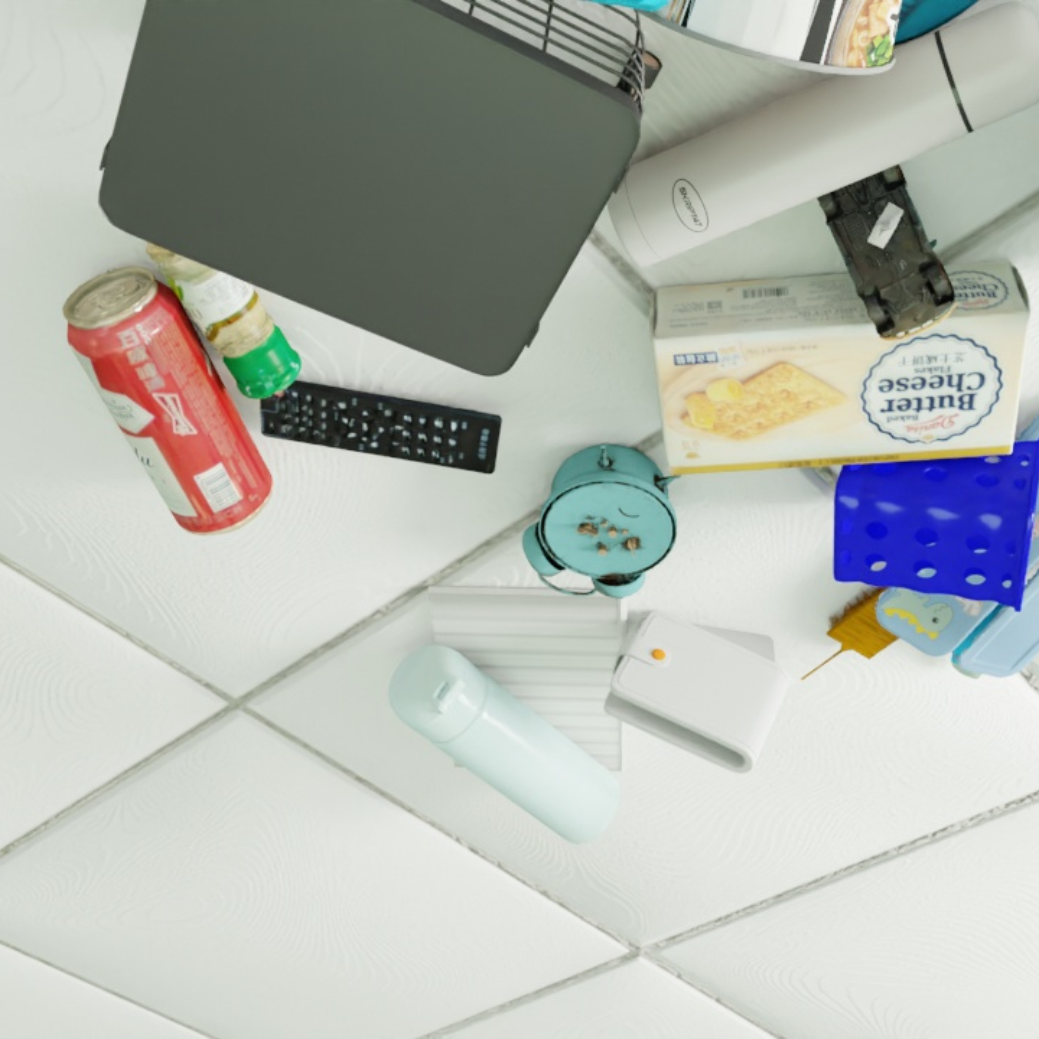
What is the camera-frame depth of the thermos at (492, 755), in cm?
101.0
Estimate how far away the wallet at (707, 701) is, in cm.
94.3
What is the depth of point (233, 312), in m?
0.74
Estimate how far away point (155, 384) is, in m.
0.77
